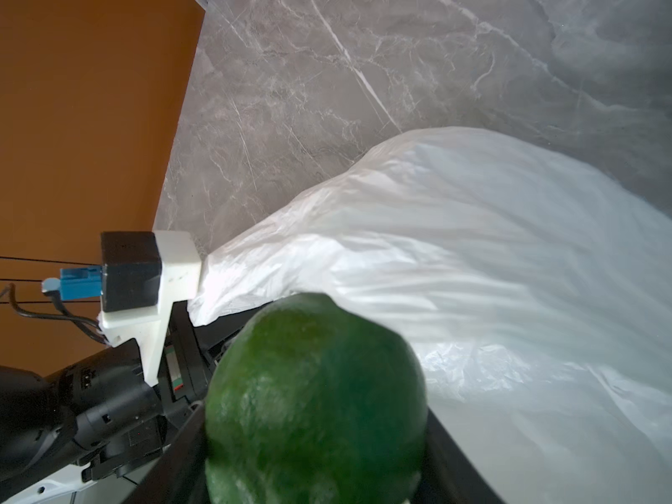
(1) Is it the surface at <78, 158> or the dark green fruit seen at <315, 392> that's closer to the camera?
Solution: the dark green fruit seen at <315, 392>
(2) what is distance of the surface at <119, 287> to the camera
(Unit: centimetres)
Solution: about 14.0cm
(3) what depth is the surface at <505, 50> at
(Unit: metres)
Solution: about 0.320m
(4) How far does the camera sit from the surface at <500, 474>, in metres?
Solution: about 0.252m
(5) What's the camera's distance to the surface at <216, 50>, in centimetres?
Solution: about 56.2cm
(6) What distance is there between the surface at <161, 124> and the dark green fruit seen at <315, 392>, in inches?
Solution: about 27.9in
